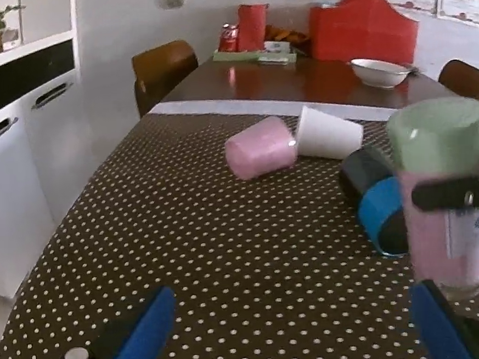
Would shifting the white paper cup at <323, 134> to the left, in the camera's view, reduce its clearance from the pale green lid at <439, 136>?
A) no B) yes
A) no
A curtain drawn across the picture starting from the left side would cover which first, the pale green lid at <439, 136> or the white paper cup at <323, 134>?
A) the pale green lid B) the white paper cup
B) the white paper cup
